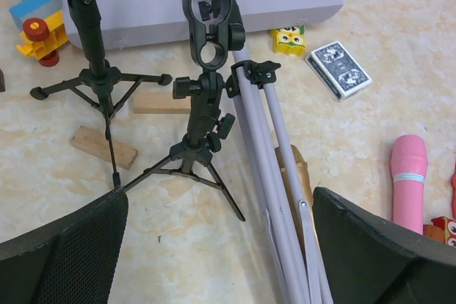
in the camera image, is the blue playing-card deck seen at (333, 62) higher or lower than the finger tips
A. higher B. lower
A. higher

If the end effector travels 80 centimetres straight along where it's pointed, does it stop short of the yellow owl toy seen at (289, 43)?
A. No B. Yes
A. No

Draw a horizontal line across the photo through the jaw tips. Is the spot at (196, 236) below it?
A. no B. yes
B. yes

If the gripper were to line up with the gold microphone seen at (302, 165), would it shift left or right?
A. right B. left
A. right

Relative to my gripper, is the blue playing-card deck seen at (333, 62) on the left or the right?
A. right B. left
A. right

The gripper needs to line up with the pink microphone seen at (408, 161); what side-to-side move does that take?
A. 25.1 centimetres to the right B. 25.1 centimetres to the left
A. 25.1 centimetres to the right

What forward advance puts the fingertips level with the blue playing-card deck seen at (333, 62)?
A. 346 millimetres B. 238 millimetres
A. 346 millimetres

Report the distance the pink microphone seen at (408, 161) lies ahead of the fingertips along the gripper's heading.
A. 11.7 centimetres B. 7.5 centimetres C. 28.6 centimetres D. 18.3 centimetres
D. 18.3 centimetres

